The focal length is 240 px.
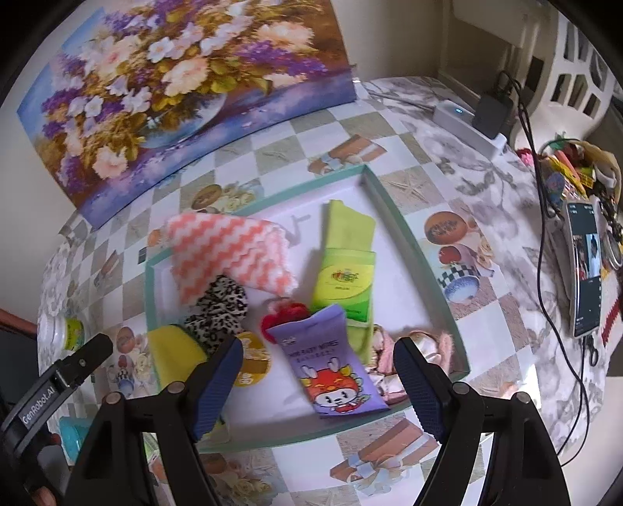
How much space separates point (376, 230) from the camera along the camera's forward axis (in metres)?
0.238

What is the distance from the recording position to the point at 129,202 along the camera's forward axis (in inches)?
13.78

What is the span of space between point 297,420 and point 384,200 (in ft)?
0.758

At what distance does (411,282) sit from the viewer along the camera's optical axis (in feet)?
0.704

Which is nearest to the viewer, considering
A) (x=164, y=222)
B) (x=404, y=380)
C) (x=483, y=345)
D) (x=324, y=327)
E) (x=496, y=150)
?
(x=404, y=380)

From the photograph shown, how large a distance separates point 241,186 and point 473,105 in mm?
442

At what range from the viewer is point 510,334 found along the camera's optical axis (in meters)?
0.179

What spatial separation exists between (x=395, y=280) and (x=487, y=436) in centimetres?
19.6

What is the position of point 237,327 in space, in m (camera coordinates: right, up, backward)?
(-0.071, -0.049, -0.208)

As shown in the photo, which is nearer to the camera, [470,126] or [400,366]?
[400,366]

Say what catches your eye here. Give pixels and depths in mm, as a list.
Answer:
- purple wipes pack (331,369): 163 mm

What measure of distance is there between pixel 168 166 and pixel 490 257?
0.491 metres

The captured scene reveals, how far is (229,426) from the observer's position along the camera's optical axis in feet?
0.647

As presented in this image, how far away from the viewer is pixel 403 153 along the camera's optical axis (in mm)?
267

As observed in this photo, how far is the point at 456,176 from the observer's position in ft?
0.807

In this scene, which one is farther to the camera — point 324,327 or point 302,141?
point 302,141

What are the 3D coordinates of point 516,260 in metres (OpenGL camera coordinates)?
(0.228, 0.016, -0.200)

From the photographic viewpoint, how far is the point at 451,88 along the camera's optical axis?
312 millimetres
